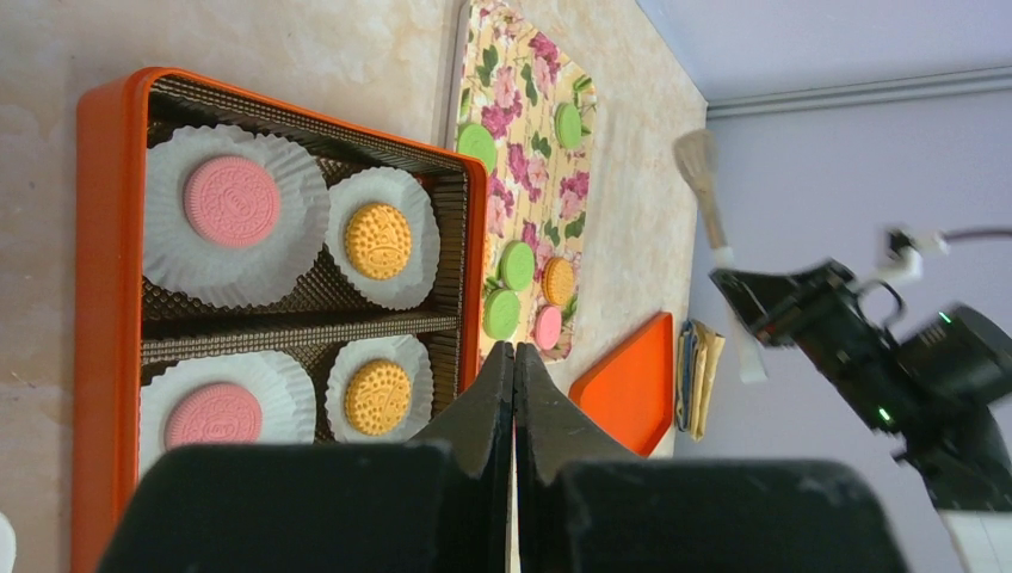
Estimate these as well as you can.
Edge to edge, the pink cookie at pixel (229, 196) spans 43 mm.
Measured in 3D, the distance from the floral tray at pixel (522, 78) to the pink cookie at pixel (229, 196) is 294 mm.
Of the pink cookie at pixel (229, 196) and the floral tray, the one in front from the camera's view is the pink cookie.
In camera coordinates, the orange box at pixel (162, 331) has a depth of 212 mm.
